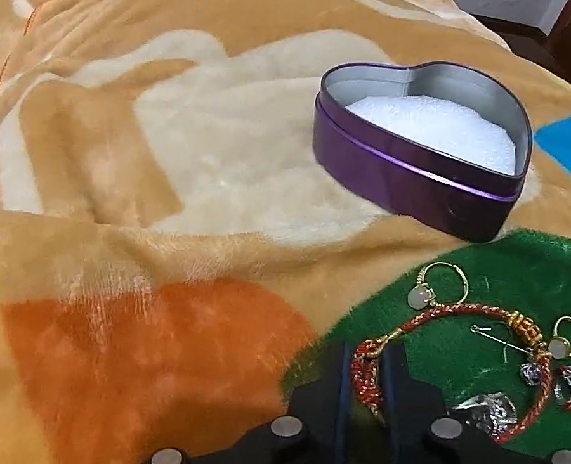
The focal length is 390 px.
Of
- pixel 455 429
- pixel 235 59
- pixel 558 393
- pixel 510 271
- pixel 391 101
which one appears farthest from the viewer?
pixel 235 59

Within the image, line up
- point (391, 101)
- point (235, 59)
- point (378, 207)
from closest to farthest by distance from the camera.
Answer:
point (378, 207), point (391, 101), point (235, 59)

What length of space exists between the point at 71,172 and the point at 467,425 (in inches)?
6.82

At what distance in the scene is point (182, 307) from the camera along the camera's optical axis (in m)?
0.124

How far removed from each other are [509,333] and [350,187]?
0.286ft

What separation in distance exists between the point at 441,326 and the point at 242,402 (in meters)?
0.071

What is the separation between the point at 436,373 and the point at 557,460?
61mm

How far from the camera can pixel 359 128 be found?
145 millimetres

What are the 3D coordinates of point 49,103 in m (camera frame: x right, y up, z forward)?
(-0.128, 0.067, 0.171)

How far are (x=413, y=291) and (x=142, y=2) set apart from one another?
25.1cm

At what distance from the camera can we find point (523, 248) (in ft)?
0.454

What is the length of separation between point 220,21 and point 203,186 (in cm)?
12.6

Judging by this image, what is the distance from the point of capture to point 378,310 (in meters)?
0.127

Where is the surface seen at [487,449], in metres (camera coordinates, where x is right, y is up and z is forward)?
(0.038, -0.044, 0.061)

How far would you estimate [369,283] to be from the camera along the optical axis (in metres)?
0.133

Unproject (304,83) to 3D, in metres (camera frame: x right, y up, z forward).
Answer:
(0.008, 0.083, 0.208)

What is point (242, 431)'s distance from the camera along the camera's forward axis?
91mm

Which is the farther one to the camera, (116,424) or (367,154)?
(367,154)

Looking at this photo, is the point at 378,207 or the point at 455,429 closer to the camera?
the point at 455,429

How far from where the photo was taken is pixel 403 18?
0.253 meters

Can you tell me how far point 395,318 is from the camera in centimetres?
12.5

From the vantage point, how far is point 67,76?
19.4 centimetres

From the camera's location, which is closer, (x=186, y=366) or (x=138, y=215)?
(x=186, y=366)
